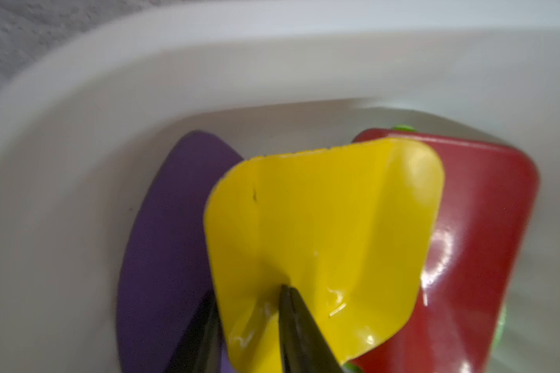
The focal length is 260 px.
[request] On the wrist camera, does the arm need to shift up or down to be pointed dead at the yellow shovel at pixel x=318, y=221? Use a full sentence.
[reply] In the wrist camera image, pointing straight at the yellow shovel at pixel x=318, y=221 requires the gripper to move up.
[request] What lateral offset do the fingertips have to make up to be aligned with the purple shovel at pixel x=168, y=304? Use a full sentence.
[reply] Measured sideways from the fingers, the position of the purple shovel at pixel x=168, y=304 is 2.7 cm to the left.
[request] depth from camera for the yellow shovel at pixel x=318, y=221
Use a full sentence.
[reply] The distance from the camera to the yellow shovel at pixel x=318, y=221 is 8.3 cm.
